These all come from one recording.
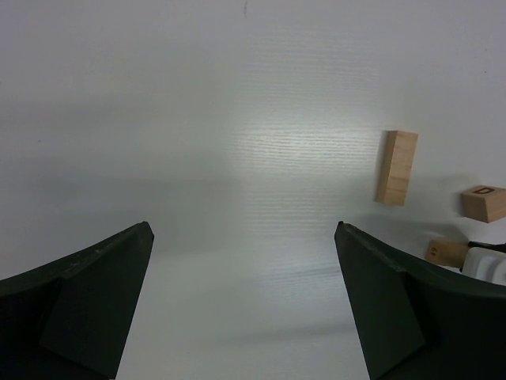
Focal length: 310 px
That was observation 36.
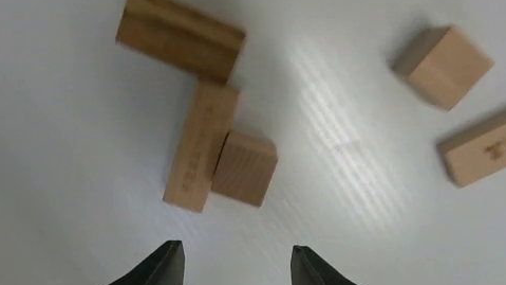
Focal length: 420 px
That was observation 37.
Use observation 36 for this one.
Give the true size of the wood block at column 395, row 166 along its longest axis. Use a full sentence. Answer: Tip to tip, the wood block at column 395, row 166 measures about 7.4 cm.
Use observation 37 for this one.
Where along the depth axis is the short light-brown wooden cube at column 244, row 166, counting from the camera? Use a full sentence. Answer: The estimated depth of the short light-brown wooden cube at column 244, row 166 from the camera is 22.2 cm.
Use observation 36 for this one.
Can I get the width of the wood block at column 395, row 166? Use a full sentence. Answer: From the image, the width of the wood block at column 395, row 166 is estimated at 3.0 cm.
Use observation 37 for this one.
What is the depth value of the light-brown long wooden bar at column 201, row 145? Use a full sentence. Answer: The camera sees the light-brown long wooden bar at column 201, row 145 at a depth of 23.5 cm.
